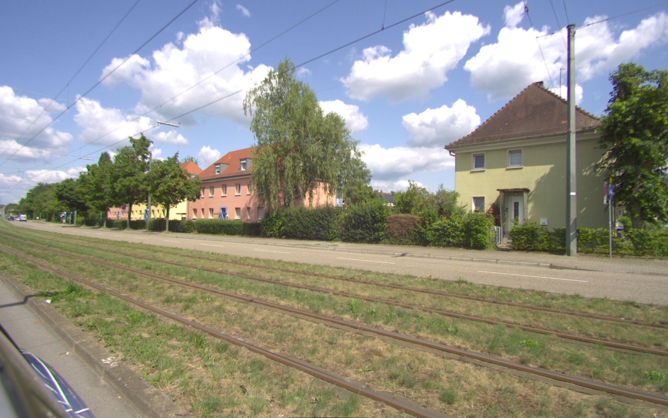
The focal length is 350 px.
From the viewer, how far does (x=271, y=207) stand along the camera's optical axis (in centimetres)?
3023

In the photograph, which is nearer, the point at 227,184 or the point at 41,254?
the point at 41,254

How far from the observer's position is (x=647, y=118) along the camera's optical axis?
620 inches

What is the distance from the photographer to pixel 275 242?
30415mm

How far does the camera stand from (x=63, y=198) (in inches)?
2643

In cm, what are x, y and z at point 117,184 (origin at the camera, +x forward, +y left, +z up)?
(4886, 2975, 327)

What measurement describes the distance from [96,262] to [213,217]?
32.2 meters

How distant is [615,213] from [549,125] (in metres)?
6.09

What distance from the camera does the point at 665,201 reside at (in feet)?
51.4

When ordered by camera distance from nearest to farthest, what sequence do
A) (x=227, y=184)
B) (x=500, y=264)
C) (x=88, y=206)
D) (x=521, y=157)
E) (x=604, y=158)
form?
(x=500, y=264)
(x=604, y=158)
(x=521, y=157)
(x=227, y=184)
(x=88, y=206)

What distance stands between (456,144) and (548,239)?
9.28m

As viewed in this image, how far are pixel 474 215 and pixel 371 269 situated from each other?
1341 cm

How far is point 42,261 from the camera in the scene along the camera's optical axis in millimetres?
14225

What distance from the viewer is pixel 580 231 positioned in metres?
16.4

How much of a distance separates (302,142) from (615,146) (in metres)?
19.7

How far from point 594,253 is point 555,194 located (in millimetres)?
5217

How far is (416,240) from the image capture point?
2162 centimetres

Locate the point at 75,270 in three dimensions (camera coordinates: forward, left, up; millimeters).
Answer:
(11417, 8329, -1996)

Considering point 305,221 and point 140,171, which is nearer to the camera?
point 305,221

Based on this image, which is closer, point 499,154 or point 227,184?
point 499,154

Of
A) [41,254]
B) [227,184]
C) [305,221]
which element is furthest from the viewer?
[227,184]

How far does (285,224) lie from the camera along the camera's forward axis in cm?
2890

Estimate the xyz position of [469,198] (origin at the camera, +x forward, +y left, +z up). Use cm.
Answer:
(2350, -951, 63)
